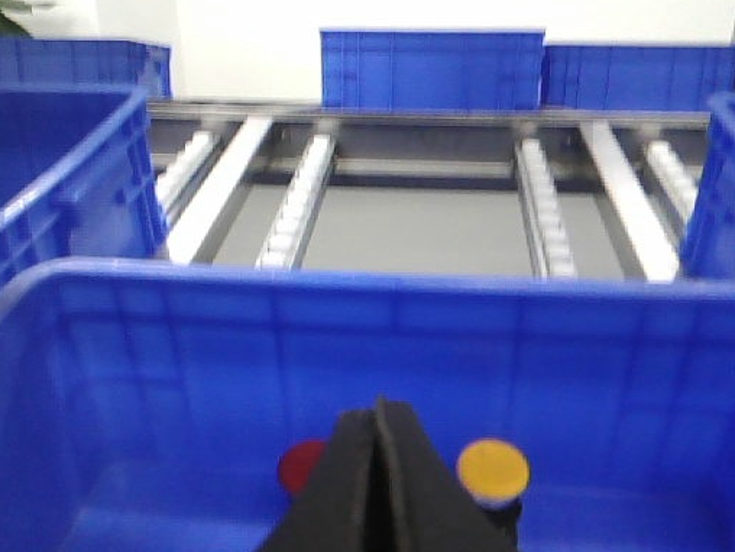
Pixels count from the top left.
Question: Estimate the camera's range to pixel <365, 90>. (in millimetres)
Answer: That's 1410 millimetres.

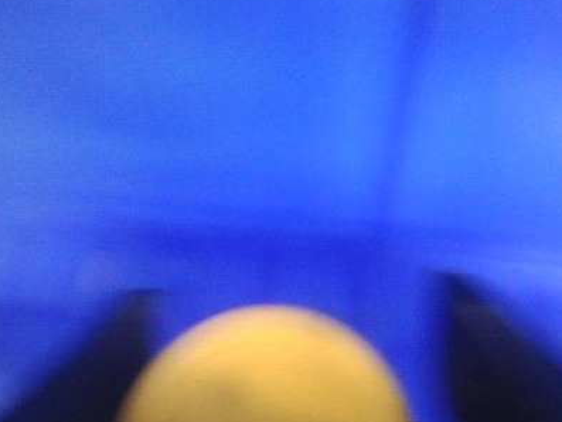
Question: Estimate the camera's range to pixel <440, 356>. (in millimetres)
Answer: That's 106 millimetres.

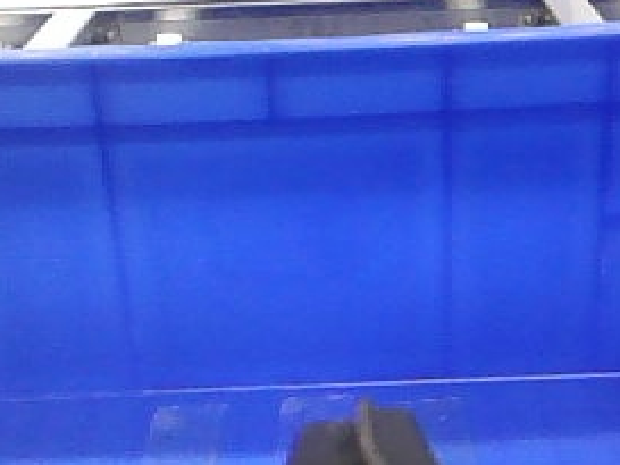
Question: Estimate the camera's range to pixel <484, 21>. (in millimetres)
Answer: That's 1110 millimetres.

